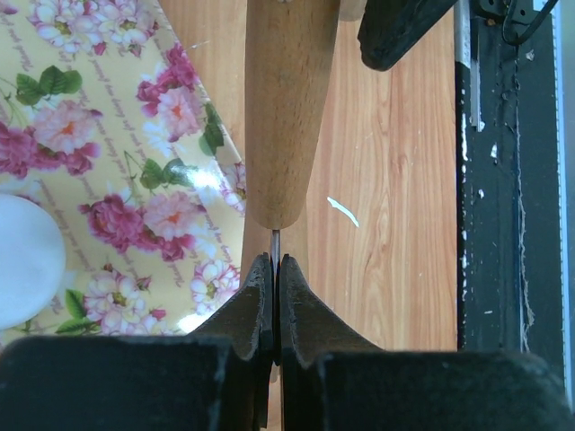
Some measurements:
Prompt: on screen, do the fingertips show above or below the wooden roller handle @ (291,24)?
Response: below

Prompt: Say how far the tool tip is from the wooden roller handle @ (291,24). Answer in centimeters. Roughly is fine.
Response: 9

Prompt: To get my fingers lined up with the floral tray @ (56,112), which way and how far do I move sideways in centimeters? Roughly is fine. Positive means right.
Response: -13

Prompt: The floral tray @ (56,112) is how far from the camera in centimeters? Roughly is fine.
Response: 23

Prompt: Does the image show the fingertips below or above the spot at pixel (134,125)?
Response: below

